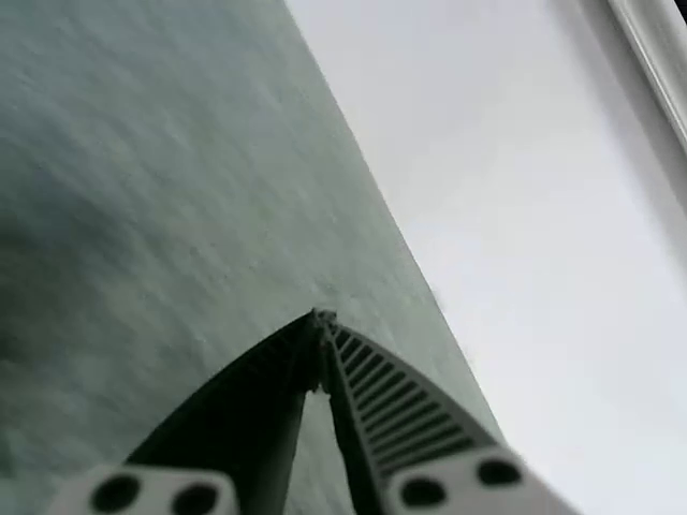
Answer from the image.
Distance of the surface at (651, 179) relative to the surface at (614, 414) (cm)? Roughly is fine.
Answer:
20 cm
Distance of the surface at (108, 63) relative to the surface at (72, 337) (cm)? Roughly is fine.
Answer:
15 cm
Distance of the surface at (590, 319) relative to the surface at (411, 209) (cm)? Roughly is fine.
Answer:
19 cm
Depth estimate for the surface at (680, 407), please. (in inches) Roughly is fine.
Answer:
16 in
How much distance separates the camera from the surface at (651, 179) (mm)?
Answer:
395 mm
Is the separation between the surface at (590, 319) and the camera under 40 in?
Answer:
Yep
